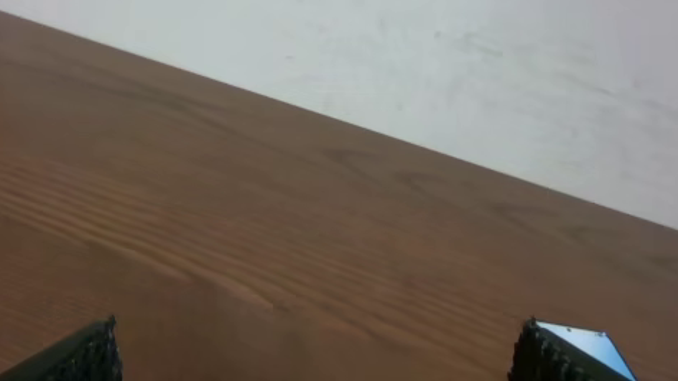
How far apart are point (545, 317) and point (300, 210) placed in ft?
0.752

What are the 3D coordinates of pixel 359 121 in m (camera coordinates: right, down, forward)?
(0.027, -0.092, 0.622)

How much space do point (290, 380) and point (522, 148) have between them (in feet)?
1.506

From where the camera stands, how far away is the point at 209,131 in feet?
1.637

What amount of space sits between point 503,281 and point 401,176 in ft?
0.554

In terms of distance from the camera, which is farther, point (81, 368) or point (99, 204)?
point (99, 204)

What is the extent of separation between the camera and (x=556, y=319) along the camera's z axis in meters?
0.402

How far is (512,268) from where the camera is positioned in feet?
1.467

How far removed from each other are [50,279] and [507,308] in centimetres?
34.3

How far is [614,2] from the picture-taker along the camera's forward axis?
51.6 centimetres

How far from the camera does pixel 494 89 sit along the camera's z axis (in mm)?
580

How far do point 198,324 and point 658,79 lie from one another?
0.570 m

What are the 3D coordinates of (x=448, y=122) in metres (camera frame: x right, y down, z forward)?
(0.141, -0.087, 0.608)

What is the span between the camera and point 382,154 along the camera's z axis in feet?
1.878

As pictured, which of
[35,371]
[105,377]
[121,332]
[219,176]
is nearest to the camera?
[35,371]

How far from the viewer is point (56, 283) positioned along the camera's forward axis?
0.936 feet

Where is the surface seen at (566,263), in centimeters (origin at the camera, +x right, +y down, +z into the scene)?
(23.3, 7.5, 48.5)

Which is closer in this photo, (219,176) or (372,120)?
(219,176)

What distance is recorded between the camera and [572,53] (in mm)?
549

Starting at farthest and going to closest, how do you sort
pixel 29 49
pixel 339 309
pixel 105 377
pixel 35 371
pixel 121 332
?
pixel 29 49 → pixel 339 309 → pixel 121 332 → pixel 105 377 → pixel 35 371

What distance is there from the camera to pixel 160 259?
32.7cm

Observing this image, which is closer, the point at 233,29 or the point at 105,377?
the point at 105,377

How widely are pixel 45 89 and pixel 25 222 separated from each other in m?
0.221
